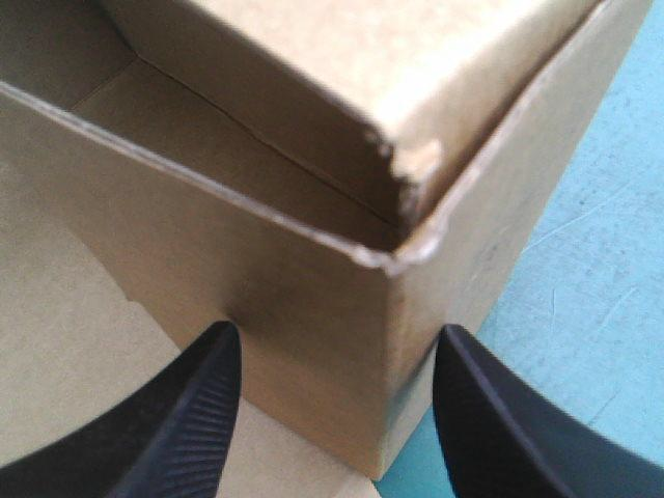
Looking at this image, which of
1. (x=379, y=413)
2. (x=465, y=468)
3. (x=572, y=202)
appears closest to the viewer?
(x=465, y=468)

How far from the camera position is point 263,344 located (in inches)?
5.28

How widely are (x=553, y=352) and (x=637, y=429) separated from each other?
4.3 centimetres

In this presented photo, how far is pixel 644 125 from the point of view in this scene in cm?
27.8

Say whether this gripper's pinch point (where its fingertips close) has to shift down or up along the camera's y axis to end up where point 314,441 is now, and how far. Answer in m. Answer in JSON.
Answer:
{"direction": "down", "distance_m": 0.060}

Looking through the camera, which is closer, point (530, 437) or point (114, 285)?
point (530, 437)

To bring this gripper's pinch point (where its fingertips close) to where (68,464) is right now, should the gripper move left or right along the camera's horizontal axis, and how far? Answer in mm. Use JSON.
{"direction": "left", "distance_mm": 34}

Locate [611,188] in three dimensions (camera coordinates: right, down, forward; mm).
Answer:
(143, -19, 264)

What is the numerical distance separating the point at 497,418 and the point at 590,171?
0.225m

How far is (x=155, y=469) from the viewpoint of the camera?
0.223ft

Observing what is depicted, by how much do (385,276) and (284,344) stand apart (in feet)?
0.202

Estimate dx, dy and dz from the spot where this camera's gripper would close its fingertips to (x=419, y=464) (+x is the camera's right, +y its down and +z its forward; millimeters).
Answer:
(36, 69, 96)

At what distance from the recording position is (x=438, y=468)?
21.7 centimetres

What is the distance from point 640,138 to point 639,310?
9.6cm

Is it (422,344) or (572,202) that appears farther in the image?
(572,202)

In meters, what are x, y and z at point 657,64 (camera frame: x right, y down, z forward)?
(0.185, -0.091, 0.293)

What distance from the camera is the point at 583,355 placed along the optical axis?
0.231 meters

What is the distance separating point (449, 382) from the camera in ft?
0.348

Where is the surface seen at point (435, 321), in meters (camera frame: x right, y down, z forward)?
(0.022, 0.020, 0.106)

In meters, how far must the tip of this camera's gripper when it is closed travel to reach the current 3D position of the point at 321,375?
0.006

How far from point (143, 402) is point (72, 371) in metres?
0.199

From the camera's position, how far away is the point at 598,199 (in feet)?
0.861

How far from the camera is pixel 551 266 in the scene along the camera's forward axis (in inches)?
9.86

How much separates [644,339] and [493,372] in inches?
6.99

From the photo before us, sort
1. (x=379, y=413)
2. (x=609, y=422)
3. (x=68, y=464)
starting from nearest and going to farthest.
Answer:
(x=68, y=464), (x=379, y=413), (x=609, y=422)

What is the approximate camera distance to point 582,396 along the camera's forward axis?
0.224 m

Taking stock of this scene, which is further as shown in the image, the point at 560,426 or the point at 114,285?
the point at 114,285
